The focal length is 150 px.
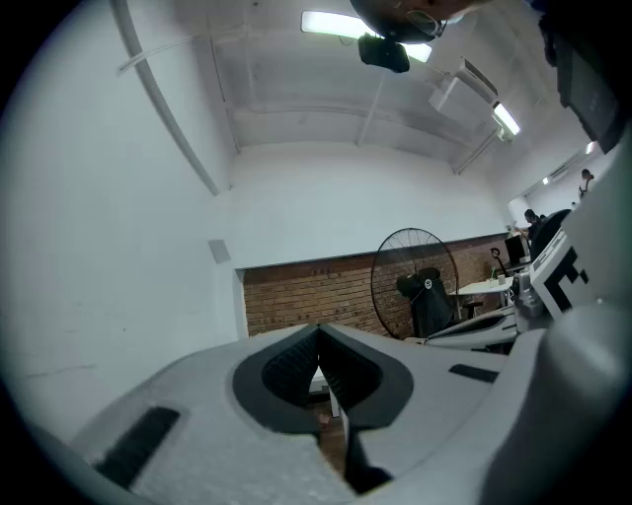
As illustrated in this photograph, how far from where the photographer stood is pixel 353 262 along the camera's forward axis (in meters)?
1.553

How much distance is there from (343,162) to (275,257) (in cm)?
151.6

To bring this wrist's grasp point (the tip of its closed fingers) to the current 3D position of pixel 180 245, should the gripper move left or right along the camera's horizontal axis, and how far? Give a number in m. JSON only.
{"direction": "left", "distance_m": 0.872}

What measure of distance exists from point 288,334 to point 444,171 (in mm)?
3644

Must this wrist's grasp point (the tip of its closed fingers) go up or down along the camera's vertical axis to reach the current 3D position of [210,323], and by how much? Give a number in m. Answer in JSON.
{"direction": "down", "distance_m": 0.509}

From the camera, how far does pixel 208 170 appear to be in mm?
1029

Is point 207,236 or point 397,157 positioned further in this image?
point 397,157

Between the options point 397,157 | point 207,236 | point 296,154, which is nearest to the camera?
point 207,236

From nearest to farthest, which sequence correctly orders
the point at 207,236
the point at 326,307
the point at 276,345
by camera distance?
1. the point at 276,345
2. the point at 207,236
3. the point at 326,307

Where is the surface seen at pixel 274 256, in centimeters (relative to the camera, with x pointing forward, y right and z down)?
(133.5, -38.4, 5.6)

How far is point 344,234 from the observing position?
1.467m

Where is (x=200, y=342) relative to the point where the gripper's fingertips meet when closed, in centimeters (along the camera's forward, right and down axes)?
(65.3, -78.6, 57.1)

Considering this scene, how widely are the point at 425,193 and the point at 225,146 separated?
8.842 ft

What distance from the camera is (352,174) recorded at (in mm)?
1733

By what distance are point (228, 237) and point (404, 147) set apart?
9.882 ft

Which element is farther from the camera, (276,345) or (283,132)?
(283,132)

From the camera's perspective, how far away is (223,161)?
1.312 m

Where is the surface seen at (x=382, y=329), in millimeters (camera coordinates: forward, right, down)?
(1361, 690, 822)

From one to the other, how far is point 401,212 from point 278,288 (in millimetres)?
1650

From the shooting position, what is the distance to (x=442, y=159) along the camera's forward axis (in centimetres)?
228.1

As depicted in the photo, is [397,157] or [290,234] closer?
[290,234]

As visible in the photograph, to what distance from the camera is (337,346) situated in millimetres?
82

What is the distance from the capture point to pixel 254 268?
143.8 centimetres

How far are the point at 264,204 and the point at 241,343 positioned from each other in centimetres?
158.0

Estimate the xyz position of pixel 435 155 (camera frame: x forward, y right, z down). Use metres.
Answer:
(2.203, 2.415, -1.930)

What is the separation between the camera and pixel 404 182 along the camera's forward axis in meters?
1.822

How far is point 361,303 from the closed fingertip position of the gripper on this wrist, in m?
1.480
